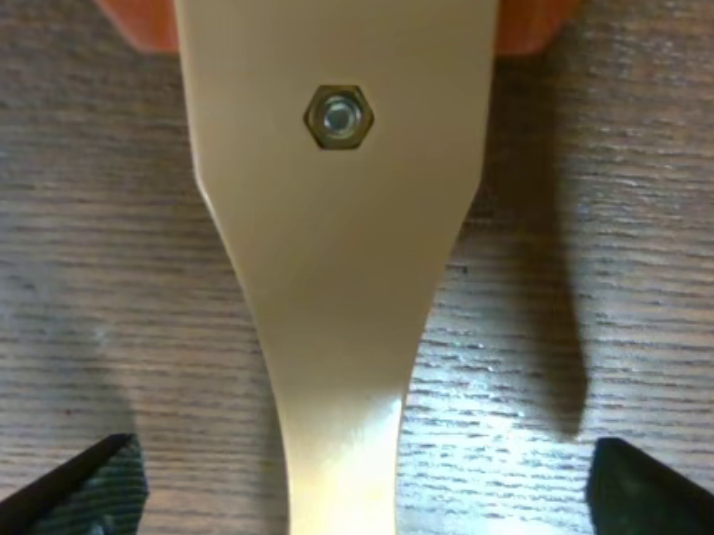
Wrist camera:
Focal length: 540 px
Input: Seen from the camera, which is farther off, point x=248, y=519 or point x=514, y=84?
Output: point x=248, y=519
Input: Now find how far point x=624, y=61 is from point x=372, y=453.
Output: 6.8 cm
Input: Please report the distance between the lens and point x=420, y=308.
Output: 7.1 cm
